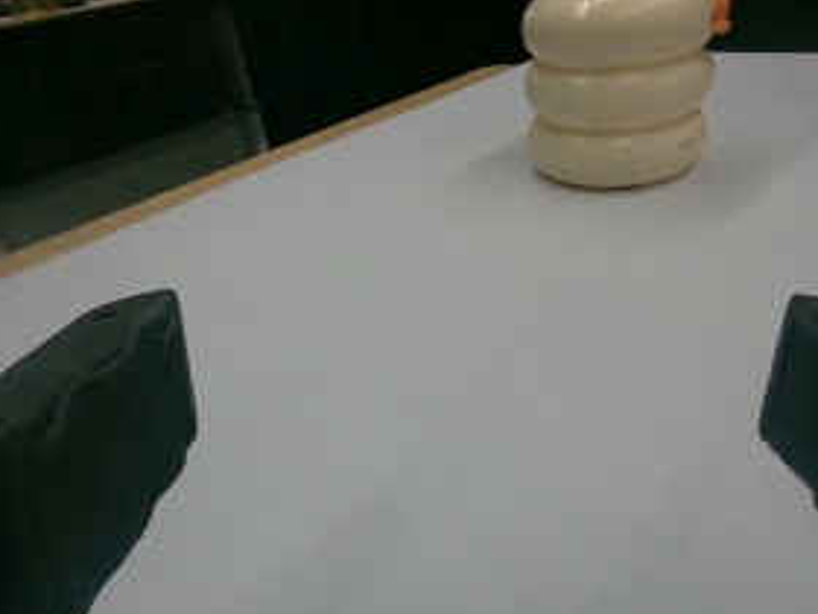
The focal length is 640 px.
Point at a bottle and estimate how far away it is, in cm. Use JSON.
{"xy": [620, 74], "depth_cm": 32.7}
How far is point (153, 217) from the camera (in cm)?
42.9
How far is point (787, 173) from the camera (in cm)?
35.7
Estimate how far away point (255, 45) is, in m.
2.21
